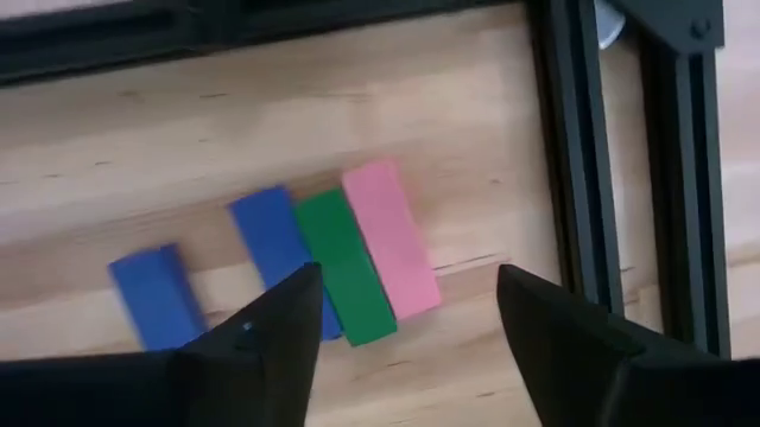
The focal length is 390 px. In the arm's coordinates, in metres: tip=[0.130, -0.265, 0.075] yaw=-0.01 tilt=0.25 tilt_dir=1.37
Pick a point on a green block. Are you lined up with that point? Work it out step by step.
Green block: at (323, 212)
Spot straight below the gripper: (400, 232)
Error right in the picture ≈ -0.036 m
Error up in the picture ≈ 0.010 m
Picture right, in the arm's axes = (cos(yaw), sin(yaw)) = (cos(-0.01), sin(-0.01)) = (1.000, -0.010)
Picture up, in the arm's axes = (-sin(yaw), cos(yaw)) = (0.010, 1.000)
Move = error right · picture right + error up · picture up = -0.036 · (1.000, -0.010) + 0.010 · (0.010, 1.000) = (-0.036, 0.010) m
Target = tip + move = (0.130, -0.265) + (-0.036, 0.010) = (0.094, -0.255) m
Distance to move = √((-0.036)² + 0.010²) = 0.037 m
Lined up (within 0.02 m)? 0.037 ≥ 0.02, so no
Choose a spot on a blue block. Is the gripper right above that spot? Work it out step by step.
Blue block: at (149, 273)
Spot straight below the gripper: (400, 232)
Error right in the picture ≈ -0.116 m
Error up in the picture ≈ -0.017 m
Picture right, in the arm's axes = (cos(yaw), sin(yaw)) = (cos(-0.01), sin(-0.01)) = (1.000, -0.010)
Picture up, in the arm's axes = (-sin(yaw), cos(yaw)) = (0.010, 1.000)
Move = error right · picture right + error up · picture up = -0.116 · (1.000, -0.010) + (-0.017) · (0.010, 1.000) = (-0.116, -0.016) m
Target = tip + move = (0.130, -0.265) + (-0.116, -0.016) = (0.014, -0.281) m
Distance to move = √((-0.116)² + (-0.016)²) = 0.117 m
Lined up (within 0.02 m)? 0.117 ≥ 0.02, so no
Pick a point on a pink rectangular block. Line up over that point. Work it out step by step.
Pink rectangular block: at (373, 189)
Spot straight below the gripper: (400, 232)
Error right in the picture ≈ -0.013 m
Error up in the picture ≈ 0.021 m
Picture right, in the arm's axes = (cos(yaw), sin(yaw)) = (cos(-0.01), sin(-0.01)) = (1.000, -0.010)
Picture up, in the arm's axes = (-sin(yaw), cos(yaw)) = (0.010, 1.000)
Move = error right · picture right + error up · picture up = -0.013 · (1.000, -0.010) + 0.021 · (0.010, 1.000) = (-0.013, 0.021) m
Target = tip + move = (0.130, -0.265) + (-0.013, 0.021) = (0.117, -0.244) m
Distance to move = √((-0.013)² + 0.021²) = 0.025 m
Lined up before the move (within 0.02 m)? 0.025 ≥ 0.02, so no
